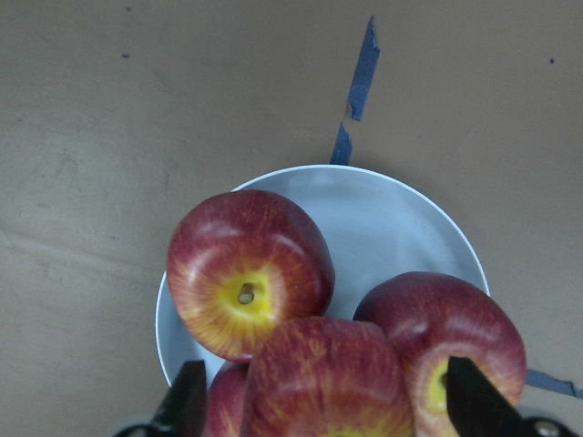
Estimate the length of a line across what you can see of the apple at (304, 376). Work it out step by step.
Real size ≈ 4.9 cm
Edges: (248, 376), (403, 376)
Size in the image = 403 - 248 = 155 px
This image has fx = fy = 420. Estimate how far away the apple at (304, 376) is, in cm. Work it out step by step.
Distance from the camera = focal length × real size / size in the image = 420 × 4.9 / 155 = 13.3 cm
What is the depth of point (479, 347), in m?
0.178
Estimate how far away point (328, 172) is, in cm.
21.9
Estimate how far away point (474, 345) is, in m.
0.178
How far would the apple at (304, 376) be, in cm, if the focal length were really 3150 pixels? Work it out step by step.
Distance from the camera = focal length × real size / size in the image = 3150 × 4.9 / 155 = 99.6 cm
